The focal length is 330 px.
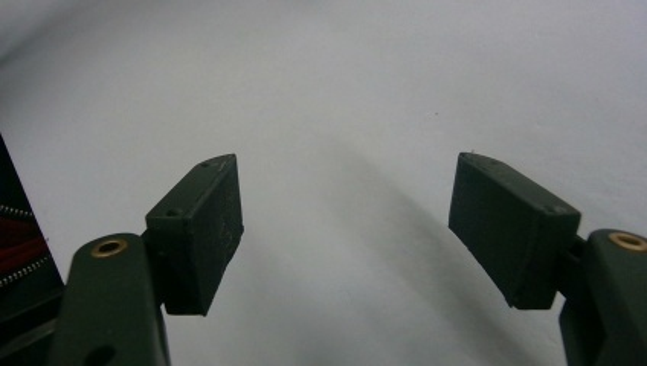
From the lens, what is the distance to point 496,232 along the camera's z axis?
8.1 centimetres

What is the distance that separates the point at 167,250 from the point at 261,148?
10.5 cm

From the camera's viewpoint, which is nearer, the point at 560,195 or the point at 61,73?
the point at 560,195

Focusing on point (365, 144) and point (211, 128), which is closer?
point (365, 144)

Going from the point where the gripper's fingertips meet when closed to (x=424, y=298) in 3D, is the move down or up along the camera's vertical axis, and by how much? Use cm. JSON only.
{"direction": "down", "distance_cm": 3.6}

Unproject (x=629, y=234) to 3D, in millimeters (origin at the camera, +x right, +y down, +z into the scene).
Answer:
(63, 11, 68)

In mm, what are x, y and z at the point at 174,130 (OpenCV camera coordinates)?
(-88, -31, 197)

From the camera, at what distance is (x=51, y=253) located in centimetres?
19.4

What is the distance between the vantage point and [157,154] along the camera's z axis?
0.193 meters

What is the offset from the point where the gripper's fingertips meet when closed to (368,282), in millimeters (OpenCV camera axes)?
(9, 33, 18)

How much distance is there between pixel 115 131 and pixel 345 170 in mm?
160

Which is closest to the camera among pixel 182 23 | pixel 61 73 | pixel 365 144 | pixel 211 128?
pixel 365 144

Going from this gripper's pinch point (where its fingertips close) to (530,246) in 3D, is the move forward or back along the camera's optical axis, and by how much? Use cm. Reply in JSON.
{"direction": "back", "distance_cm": 4.3}

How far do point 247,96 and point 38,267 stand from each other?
15.6cm

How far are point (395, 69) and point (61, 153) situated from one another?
0.733ft

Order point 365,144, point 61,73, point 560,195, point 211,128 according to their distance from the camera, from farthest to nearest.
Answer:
1. point 61,73
2. point 211,128
3. point 365,144
4. point 560,195

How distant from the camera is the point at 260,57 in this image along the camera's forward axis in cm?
20.0

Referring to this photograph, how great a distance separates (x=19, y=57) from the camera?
293 millimetres

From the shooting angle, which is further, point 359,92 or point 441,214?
point 359,92

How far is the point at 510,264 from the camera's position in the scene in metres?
0.076

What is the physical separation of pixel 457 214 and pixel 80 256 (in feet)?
0.314

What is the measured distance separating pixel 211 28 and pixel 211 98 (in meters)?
0.062

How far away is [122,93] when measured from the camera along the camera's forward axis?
8.93 inches

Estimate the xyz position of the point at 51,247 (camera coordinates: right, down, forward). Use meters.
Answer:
(-0.158, 0.038, 0.192)

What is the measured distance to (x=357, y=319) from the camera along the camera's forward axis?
126 millimetres

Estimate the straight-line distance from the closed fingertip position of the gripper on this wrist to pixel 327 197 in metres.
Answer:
0.039

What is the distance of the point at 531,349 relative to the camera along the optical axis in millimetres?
106
